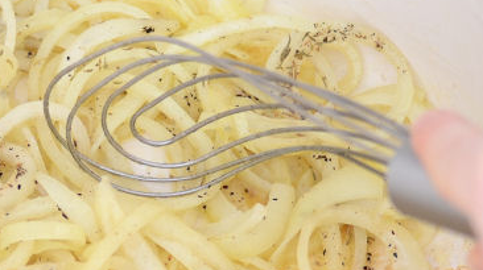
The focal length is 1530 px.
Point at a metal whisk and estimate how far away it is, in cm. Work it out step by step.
Position in the image: (228, 157)
Opposite edges: (46, 90), (466, 220)
Apparent size = sqrt((466 - 46)^2 + (220 - 90)^2) = 440 px
True size: about 13.7 cm
Depth = focal length * true size / apparent size = 1530 * 13.7 / 440 = 47.6 cm
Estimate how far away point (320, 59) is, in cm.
50.8
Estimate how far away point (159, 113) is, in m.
0.500
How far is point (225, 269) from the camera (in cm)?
46.0
